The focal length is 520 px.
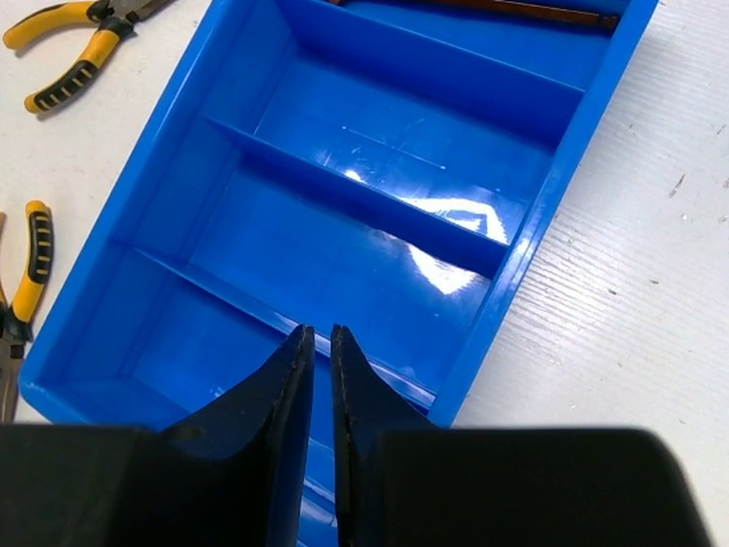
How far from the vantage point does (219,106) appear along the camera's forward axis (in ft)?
0.951

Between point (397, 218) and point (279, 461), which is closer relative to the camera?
point (279, 461)

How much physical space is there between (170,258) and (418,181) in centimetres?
15.6

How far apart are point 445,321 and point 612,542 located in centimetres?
26.8

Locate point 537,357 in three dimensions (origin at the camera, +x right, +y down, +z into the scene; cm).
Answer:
(9.4, 4.6, 28.8)

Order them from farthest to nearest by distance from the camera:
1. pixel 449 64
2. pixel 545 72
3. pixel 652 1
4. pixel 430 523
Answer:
pixel 545 72 > pixel 449 64 > pixel 652 1 > pixel 430 523

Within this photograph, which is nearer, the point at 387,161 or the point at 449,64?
the point at 449,64

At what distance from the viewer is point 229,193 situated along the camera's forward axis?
1.086ft

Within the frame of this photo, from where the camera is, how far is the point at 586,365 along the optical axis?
0.283m

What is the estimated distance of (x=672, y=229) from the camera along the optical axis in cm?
28.5

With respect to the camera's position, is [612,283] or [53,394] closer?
[53,394]

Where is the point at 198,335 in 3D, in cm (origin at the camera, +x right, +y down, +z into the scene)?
(-10.4, 3.9, 32.2)

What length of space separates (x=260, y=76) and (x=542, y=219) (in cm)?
19.3

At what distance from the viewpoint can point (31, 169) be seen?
0.372m

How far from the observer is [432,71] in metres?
0.293

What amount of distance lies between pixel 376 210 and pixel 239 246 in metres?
0.092

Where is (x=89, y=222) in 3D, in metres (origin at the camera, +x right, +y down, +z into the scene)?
(-0.193, -0.036, 0.356)

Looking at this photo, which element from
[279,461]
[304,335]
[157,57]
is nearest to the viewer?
[279,461]

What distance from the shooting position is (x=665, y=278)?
0.282m

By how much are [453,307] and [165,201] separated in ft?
0.562

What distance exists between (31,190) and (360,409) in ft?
1.257

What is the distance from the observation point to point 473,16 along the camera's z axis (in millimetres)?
323

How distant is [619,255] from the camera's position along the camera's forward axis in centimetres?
28.8
